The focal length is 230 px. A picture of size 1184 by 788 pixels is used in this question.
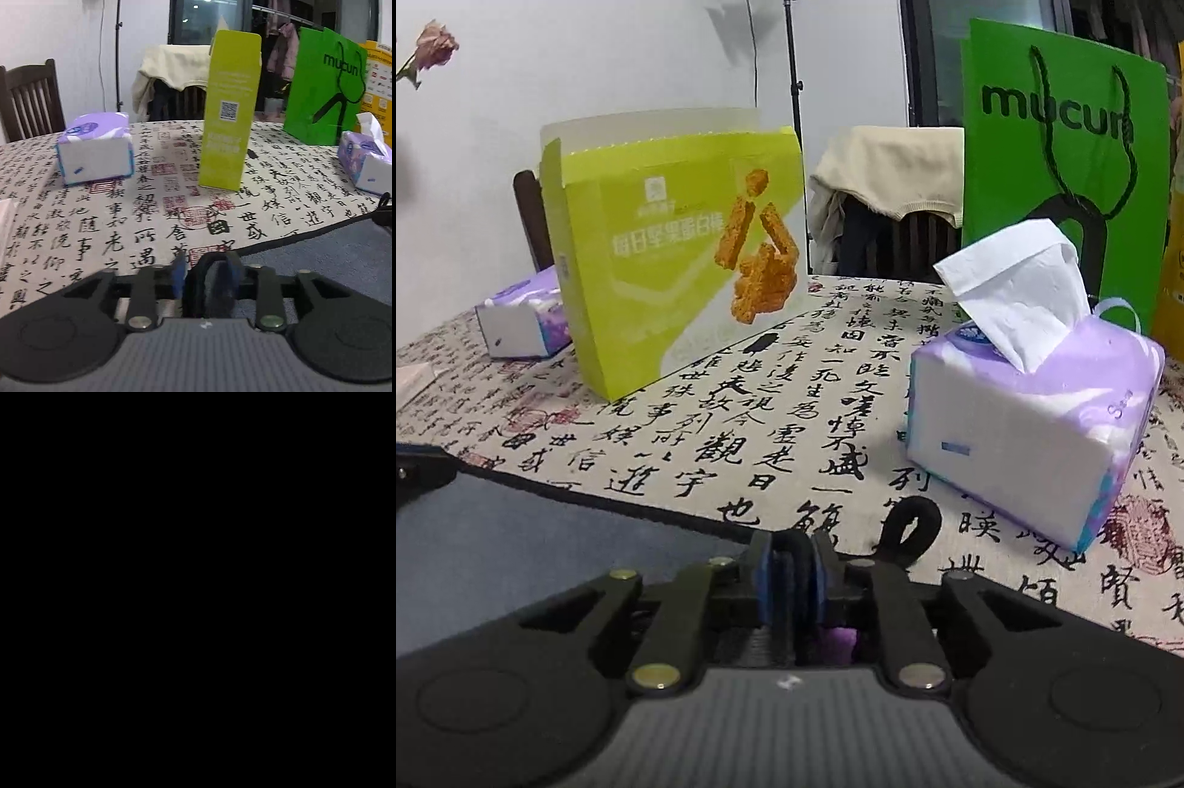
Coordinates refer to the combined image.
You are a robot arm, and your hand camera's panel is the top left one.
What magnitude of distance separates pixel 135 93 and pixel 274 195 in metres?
1.071

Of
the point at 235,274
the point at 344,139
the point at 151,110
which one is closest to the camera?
the point at 235,274

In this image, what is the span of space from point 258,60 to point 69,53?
4.138 feet

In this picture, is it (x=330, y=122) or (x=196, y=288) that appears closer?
(x=196, y=288)

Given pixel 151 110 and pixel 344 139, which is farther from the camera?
pixel 151 110

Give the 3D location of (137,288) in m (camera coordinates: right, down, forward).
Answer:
(-0.022, 0.034, 0.077)

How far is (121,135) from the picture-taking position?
25.9cm

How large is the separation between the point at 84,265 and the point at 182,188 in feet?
0.494

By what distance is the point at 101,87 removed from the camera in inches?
52.75

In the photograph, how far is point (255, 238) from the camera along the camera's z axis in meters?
0.207

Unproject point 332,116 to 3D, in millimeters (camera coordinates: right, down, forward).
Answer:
(307, -184, 422)

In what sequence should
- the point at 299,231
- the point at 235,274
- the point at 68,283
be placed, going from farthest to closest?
the point at 299,231 → the point at 68,283 → the point at 235,274

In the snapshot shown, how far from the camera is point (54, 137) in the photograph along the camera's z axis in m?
0.452

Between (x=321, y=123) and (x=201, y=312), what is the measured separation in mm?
470

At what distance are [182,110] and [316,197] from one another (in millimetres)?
1095

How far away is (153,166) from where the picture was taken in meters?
0.323

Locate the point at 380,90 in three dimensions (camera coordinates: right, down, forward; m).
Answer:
(0.479, -0.283, 0.393)

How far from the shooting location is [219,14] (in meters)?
1.463

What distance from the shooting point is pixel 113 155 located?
0.268 m

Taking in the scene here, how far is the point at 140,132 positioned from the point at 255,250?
36.4cm

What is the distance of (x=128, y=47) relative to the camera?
51.20 inches

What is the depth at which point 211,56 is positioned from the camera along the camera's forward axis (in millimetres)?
193

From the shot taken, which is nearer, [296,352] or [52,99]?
[296,352]
